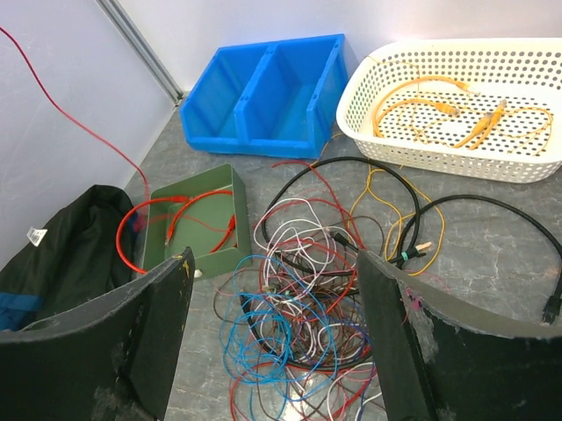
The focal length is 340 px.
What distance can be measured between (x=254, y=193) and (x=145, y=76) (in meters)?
0.513

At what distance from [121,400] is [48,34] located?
0.865 metres

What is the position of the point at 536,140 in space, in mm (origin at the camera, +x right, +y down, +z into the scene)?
(396, -109, 522)

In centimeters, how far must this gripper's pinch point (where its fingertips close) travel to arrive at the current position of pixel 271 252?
43.1

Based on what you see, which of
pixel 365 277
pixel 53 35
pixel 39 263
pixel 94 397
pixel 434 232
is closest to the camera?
pixel 94 397

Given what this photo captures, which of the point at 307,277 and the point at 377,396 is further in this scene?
the point at 307,277

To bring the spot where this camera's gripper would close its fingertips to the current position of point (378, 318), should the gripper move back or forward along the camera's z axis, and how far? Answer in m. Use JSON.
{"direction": "back", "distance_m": 0.030}

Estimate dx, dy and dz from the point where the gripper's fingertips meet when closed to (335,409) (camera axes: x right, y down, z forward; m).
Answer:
(0.073, 0.232, 0.284)

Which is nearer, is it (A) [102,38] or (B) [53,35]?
(B) [53,35]

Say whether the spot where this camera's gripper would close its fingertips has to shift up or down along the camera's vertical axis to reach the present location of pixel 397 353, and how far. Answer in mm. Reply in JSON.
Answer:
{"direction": "down", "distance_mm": 21}

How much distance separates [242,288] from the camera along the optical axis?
0.571 metres

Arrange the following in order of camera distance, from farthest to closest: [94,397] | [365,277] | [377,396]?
[377,396] → [365,277] → [94,397]

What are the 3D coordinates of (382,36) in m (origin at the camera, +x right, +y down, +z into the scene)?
(0.192, -0.326, 0.635)

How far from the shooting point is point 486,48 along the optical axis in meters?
0.562

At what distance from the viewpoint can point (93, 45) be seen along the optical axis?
2.571 feet

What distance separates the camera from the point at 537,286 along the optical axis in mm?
428

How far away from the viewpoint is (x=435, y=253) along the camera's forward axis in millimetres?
492

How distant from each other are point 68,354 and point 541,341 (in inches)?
2.96

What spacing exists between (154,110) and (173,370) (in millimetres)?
959

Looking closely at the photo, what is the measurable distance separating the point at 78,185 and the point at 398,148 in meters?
0.714

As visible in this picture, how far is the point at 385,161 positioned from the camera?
0.602 m

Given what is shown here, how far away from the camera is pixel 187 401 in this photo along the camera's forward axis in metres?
0.505

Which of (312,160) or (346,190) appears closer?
(346,190)

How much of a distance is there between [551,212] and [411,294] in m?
0.503

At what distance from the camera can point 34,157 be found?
714 mm

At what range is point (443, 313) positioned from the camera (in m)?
0.080

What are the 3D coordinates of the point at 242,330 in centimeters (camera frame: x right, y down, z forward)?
(-5.7, 18.5, 53.3)
